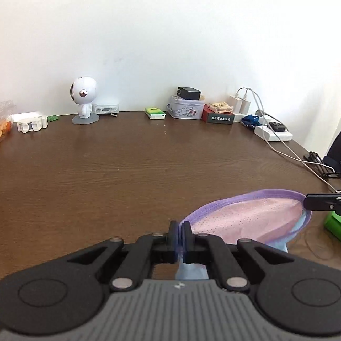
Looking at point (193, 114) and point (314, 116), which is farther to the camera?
point (314, 116)

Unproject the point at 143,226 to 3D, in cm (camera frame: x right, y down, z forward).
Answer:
(-3.8, 7.5, 25.5)

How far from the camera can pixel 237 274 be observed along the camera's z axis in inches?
2.39

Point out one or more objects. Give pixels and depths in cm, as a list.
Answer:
- white round-headed figurine [84,101]: 48.0 cm
- tin box [184,110]: 60.7 cm
- dark red box [219,117]: 62.2 cm
- white power strip [270,134]: 55.9 cm
- brown tabletop [128,168]: 36.2 cm

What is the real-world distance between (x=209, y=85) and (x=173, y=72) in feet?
0.463

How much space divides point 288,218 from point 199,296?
0.605 ft

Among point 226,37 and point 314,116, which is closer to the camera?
point 226,37

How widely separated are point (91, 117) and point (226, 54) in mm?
504

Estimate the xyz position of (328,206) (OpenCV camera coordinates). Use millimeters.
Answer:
(177, 39, 165)

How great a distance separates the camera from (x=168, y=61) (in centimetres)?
57.3

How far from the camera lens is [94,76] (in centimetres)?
53.6

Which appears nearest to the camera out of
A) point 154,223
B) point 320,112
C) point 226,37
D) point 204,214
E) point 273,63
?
point 204,214

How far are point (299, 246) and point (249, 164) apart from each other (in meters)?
0.229

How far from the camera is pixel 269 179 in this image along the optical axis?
0.392 meters

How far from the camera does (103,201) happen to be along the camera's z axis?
0.929 feet

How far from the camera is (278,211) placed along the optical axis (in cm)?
18.6

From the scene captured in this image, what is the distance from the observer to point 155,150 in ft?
1.412

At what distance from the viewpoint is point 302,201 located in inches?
7.73
